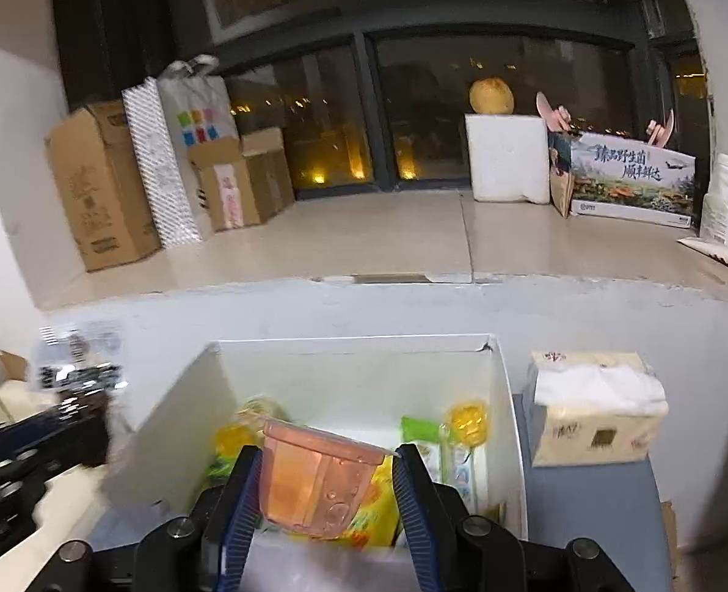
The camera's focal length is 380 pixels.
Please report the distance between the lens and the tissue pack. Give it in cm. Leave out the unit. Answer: 26.9
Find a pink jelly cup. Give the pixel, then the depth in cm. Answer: <316, 481>, 8.9 centimetres
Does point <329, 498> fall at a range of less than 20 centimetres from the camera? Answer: yep
